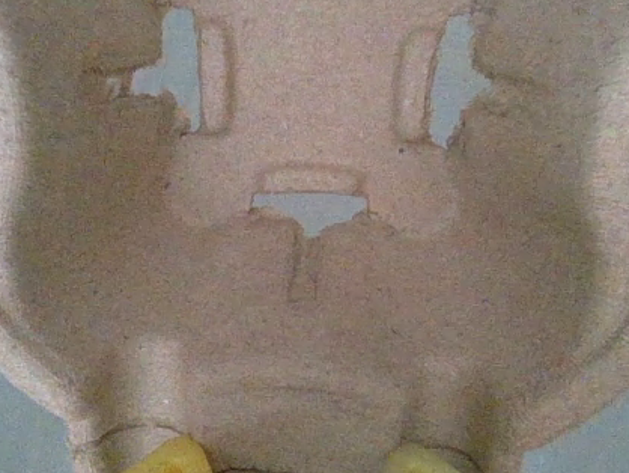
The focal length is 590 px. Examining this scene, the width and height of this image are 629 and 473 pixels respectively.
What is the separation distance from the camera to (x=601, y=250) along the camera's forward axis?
8.0cm

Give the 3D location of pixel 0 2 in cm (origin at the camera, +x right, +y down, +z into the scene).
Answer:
(-3.7, -2.8, 7.0)

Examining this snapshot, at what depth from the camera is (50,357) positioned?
0.276 feet

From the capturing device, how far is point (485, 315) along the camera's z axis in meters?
0.098

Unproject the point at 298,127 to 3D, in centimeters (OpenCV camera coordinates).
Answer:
(-0.3, -2.0, 11.2)

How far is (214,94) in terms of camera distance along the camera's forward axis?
10.8 cm

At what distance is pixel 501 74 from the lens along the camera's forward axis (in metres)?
0.097

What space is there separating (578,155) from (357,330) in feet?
0.136

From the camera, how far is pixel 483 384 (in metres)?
0.092

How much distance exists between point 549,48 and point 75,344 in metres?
0.082

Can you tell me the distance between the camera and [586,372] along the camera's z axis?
0.084 metres

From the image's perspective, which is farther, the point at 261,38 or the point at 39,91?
the point at 261,38

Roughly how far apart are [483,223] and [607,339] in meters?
0.030

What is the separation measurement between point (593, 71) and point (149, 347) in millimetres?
74

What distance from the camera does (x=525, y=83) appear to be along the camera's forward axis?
0.091 metres

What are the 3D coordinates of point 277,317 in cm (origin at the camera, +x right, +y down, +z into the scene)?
(-0.6, 1.3, 9.8)

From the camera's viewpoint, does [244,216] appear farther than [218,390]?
Yes

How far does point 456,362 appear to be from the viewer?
0.093 metres

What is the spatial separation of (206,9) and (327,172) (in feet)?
0.118

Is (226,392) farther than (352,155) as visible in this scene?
No
